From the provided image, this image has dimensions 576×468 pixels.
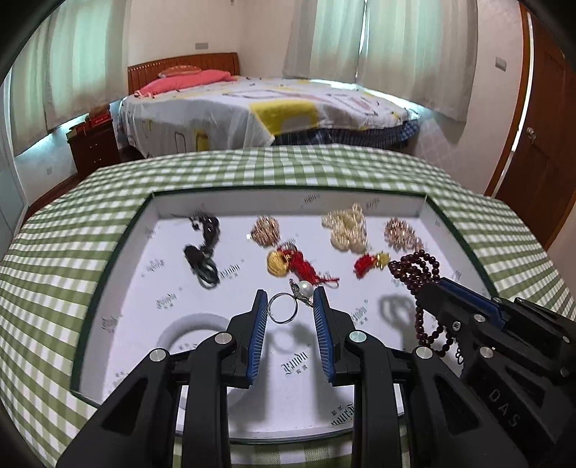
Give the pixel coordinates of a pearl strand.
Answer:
[346, 227]

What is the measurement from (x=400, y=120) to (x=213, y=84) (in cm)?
152.0

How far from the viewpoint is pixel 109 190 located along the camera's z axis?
0.27m

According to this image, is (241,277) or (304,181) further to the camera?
(304,181)

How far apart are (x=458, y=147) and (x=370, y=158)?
1.35 metres

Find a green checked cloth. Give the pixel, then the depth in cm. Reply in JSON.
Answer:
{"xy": [252, 169], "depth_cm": 31.3}

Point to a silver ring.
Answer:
(283, 308)

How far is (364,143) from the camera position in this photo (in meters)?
0.85

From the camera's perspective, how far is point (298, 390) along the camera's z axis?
0.372 feet

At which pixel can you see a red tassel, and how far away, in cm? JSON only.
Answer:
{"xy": [306, 268], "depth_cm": 17.3}

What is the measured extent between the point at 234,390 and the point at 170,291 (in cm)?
9.4

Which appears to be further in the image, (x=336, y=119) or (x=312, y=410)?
(x=336, y=119)

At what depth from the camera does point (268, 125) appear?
0.46 metres

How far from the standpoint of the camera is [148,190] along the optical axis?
0.874ft

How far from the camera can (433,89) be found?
3.283ft

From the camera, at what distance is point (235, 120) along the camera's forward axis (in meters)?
0.45

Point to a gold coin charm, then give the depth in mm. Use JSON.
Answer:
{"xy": [277, 263], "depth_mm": 178}

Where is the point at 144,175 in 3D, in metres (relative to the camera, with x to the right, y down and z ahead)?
(-0.242, -0.108, 0.295)

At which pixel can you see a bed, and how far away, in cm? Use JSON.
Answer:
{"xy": [270, 112], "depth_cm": 44.9}

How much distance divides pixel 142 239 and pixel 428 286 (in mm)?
243

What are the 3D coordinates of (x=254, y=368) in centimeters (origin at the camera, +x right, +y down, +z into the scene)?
(-1.3, 4.7, 7.1)

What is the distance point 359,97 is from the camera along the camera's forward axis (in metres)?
1.01

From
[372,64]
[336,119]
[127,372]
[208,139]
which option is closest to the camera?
[127,372]
